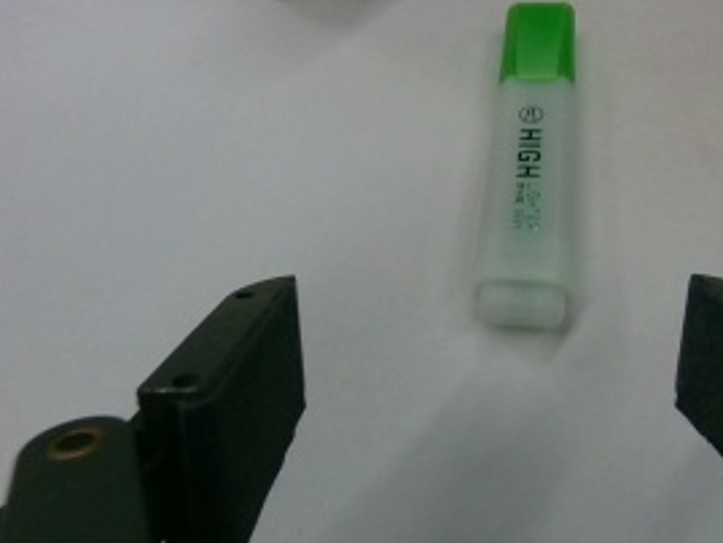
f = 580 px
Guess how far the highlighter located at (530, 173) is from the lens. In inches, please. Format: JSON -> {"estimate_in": 6}
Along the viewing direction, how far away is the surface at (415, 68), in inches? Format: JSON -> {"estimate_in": 8}
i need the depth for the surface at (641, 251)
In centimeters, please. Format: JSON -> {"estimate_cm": 16}
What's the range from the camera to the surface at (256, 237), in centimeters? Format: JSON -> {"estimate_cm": 19}
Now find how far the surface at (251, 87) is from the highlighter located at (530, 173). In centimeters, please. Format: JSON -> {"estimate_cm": 11}
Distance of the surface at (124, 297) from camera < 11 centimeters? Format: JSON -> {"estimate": false}
